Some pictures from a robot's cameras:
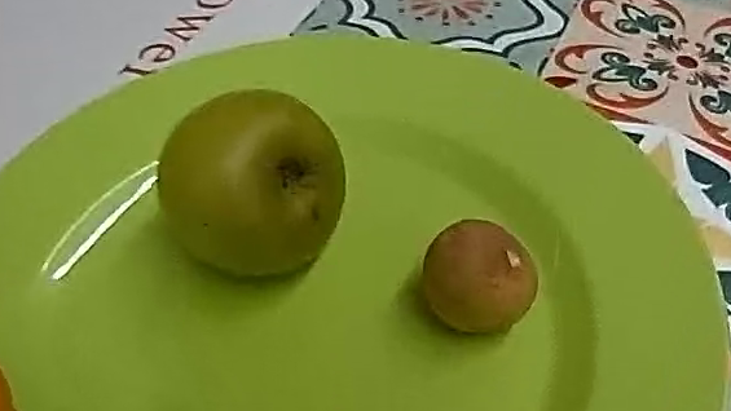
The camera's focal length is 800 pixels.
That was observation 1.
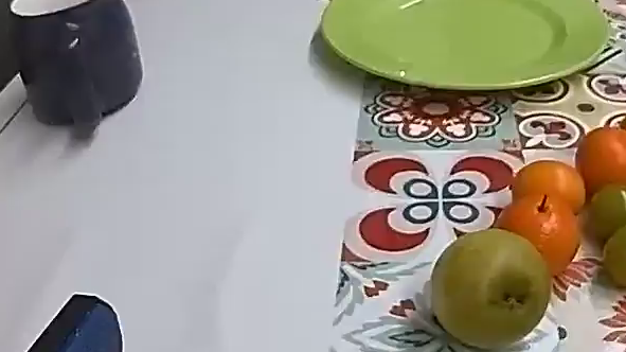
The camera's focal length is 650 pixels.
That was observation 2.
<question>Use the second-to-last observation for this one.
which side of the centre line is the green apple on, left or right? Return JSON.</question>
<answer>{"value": "left"}</answer>
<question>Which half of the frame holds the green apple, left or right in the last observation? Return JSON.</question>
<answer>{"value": "right"}</answer>
